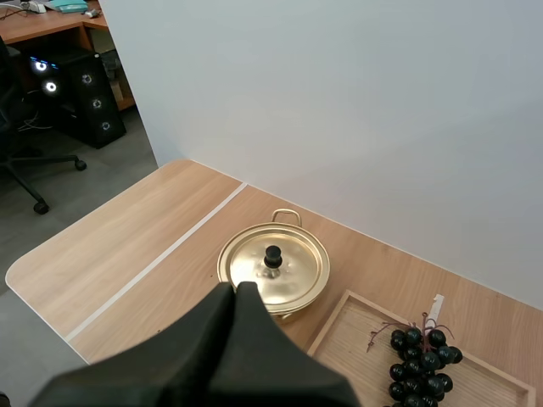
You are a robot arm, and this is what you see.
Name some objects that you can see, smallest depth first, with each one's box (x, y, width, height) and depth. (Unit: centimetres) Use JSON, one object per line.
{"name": "black grape bunch", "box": [367, 313, 96, 94], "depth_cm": 39.3}
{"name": "wooden tray", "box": [308, 291, 227, 116], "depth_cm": 47.0}
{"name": "gold pot with lid", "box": [217, 209, 113, 110], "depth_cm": 49.4}
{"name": "wooden desk", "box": [6, 161, 537, 232], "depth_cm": 57.1}
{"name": "black office chair", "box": [0, 37, 87, 178], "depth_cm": 168.8}
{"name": "wooden desk", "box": [0, 0, 135, 110], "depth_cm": 179.0}
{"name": "black computer tower", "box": [26, 45, 100, 103], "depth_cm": 195.3}

